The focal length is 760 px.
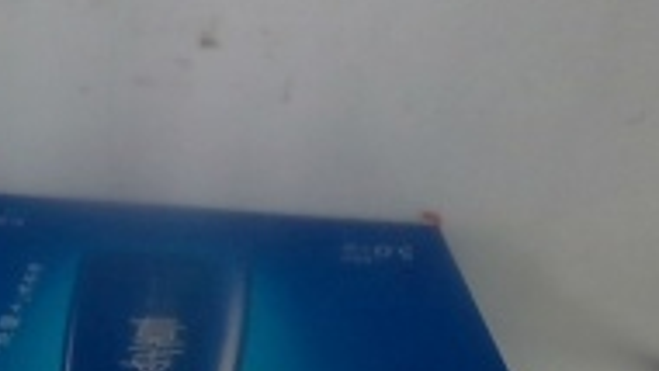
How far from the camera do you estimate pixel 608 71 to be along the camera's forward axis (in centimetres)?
34.4

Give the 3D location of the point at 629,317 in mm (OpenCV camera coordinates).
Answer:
(150, 65, 408)

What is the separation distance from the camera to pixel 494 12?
1.063ft

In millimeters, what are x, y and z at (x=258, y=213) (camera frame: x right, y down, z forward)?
(-34, 12, 350)

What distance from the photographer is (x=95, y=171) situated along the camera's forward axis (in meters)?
0.333

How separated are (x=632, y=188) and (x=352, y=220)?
0.438 feet

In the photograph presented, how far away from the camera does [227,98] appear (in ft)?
1.068

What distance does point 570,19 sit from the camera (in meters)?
0.330

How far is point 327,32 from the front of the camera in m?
0.318

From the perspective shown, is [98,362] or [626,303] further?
[626,303]

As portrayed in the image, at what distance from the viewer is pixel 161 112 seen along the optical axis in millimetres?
325

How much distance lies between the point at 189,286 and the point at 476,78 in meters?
0.153

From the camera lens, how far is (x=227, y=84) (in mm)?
323

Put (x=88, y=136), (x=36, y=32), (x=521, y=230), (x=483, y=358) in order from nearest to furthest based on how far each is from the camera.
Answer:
(x=483, y=358) → (x=36, y=32) → (x=88, y=136) → (x=521, y=230)

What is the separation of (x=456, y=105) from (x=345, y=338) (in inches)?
4.80

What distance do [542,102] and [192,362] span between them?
19.4 centimetres

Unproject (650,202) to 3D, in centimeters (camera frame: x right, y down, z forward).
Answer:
(15.0, 0.7, 37.8)

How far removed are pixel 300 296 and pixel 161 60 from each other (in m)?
0.114

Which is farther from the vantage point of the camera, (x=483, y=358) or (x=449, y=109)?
(x=449, y=109)

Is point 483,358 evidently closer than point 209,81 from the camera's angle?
Yes

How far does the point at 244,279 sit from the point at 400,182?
0.095 m

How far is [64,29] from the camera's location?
0.990 feet

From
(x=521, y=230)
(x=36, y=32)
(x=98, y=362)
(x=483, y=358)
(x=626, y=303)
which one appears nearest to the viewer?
(x=98, y=362)
